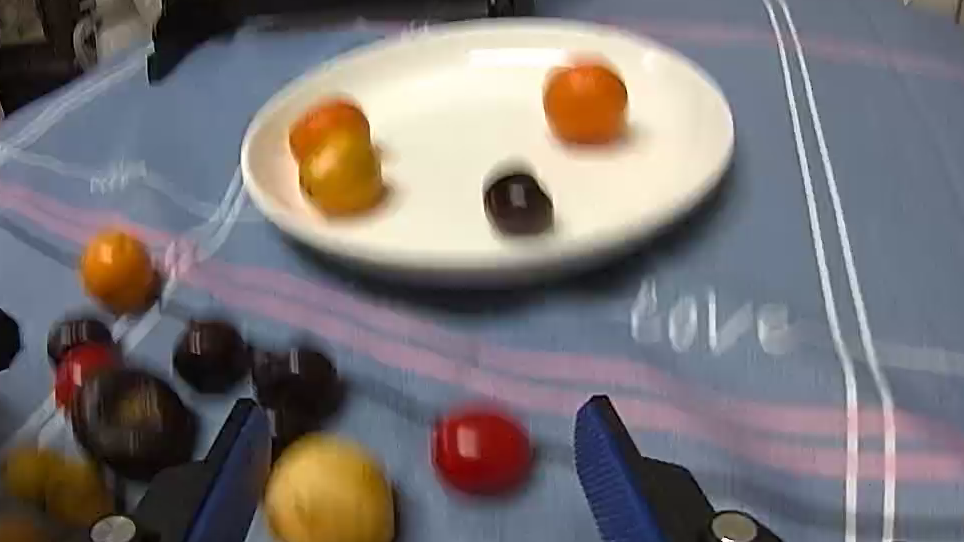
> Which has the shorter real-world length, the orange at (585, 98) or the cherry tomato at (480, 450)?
the cherry tomato
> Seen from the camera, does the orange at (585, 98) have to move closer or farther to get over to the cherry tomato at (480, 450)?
closer
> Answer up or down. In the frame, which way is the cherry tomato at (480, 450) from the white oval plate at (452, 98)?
down
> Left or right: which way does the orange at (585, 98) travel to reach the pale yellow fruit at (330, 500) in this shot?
left
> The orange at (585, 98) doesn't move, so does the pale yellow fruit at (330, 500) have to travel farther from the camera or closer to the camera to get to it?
farther
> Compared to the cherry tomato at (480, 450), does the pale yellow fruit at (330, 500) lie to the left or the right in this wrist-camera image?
left
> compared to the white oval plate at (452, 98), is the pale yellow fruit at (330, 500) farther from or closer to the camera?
closer
